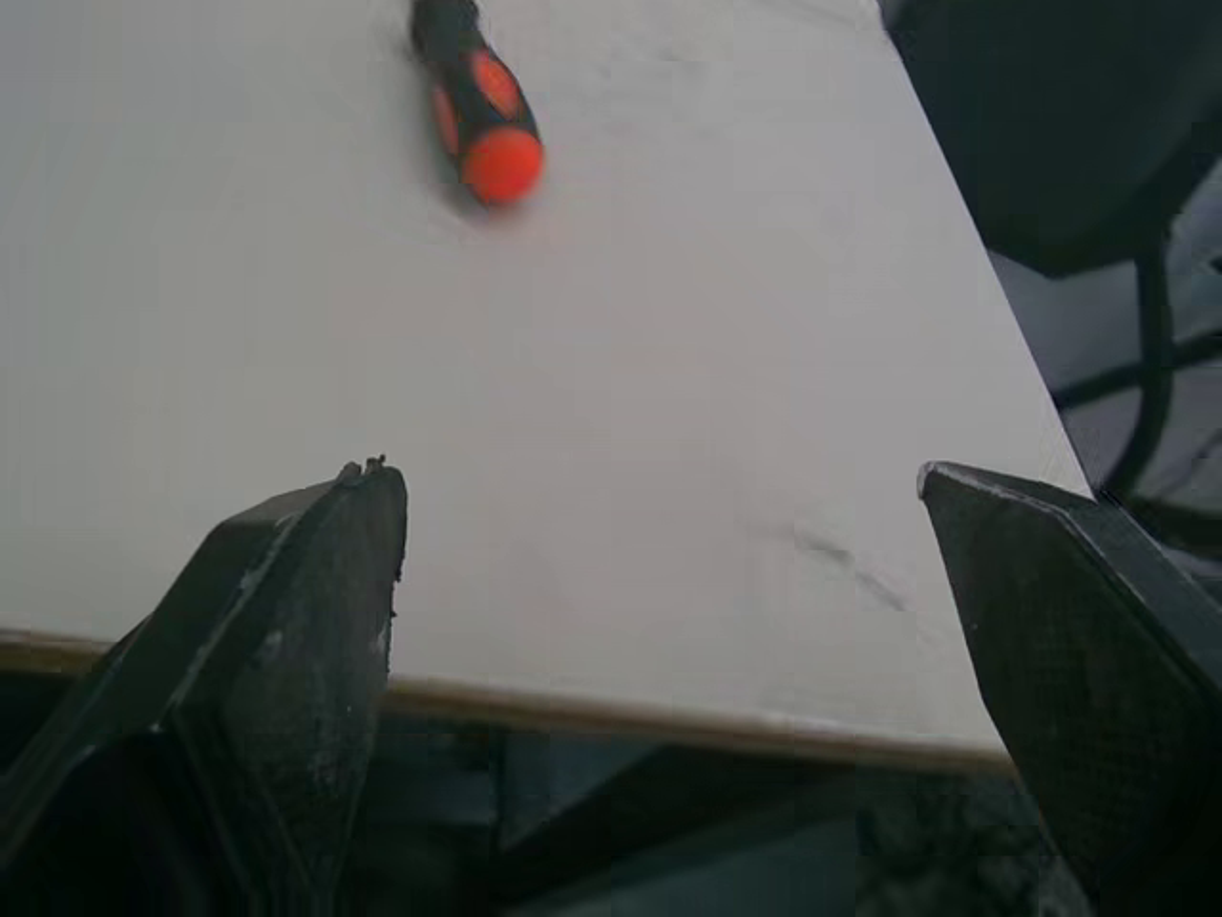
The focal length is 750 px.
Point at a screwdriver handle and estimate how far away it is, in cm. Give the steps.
Pixel: (474, 100)
Edges: (434, 114), (515, 82)
Apparent span = √((515 − 434)² + (114 − 82)²) = 87 px
Actual span ≈ 2.7 cm
Distance = focal length × actual span / apparent span = 750 × 2.7 / 87 = 23.3 cm
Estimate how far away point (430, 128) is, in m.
0.25
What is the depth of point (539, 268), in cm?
22.0
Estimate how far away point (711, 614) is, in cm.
16.6
